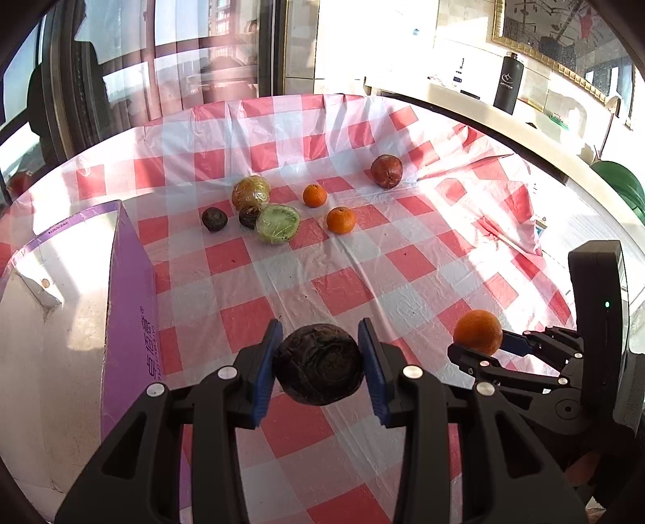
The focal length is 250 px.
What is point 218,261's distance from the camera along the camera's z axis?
30.7 centimetres

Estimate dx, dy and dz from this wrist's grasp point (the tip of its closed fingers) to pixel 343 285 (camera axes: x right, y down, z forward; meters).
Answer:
(0.027, -0.011, 0.164)

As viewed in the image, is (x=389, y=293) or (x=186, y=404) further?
(x=389, y=293)

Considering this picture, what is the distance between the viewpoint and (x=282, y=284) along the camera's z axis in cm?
29.0

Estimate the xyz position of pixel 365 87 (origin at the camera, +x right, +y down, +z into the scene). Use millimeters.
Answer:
(134, -545, 613)

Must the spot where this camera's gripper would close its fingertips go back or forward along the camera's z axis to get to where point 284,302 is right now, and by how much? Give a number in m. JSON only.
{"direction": "forward", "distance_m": 0.143}

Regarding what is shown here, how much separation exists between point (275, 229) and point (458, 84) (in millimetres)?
967

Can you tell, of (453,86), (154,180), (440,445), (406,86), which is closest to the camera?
(440,445)

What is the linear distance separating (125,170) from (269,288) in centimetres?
31.6

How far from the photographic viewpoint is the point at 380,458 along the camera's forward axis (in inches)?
6.52

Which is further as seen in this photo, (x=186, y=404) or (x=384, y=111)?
(x=384, y=111)

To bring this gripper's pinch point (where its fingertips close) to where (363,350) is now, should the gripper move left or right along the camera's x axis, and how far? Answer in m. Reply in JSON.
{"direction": "right", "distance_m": 0.018}

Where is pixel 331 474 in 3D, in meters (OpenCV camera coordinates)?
(0.009, 0.177, 0.155)

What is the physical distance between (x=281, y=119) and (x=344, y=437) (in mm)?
486

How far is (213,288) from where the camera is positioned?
0.28 meters

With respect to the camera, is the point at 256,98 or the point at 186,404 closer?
the point at 186,404

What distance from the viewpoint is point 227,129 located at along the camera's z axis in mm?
359

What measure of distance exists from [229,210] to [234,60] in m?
0.48

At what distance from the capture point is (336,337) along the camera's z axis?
9.6 cm

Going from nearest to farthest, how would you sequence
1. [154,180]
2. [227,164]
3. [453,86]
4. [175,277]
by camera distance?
[175,277] → [154,180] → [227,164] → [453,86]

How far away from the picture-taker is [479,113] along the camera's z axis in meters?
0.44

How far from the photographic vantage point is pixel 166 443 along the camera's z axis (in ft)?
0.15

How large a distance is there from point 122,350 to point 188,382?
0.346ft

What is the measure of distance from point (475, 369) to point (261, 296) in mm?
227

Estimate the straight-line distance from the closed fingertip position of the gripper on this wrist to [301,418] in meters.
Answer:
0.12

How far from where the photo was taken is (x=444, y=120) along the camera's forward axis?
39.6 centimetres

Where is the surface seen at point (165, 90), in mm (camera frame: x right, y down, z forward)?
(-404, -454, 427)
